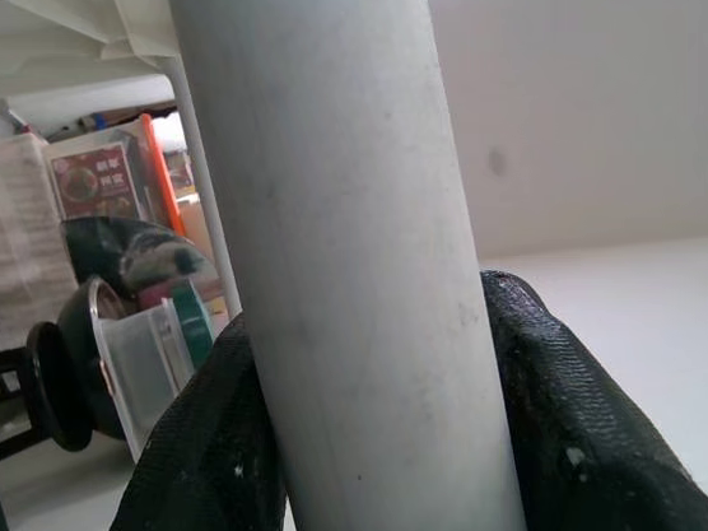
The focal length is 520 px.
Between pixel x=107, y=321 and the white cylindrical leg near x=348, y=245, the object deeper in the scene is pixel x=107, y=321.
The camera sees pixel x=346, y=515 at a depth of 2.4in.
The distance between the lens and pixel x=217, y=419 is 2.4in.
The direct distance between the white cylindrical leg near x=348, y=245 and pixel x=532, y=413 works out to 1.2in.
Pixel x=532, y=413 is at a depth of 2.4in.
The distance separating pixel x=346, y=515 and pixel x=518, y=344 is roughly 1.2in.
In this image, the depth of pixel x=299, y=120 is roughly 2.2in.
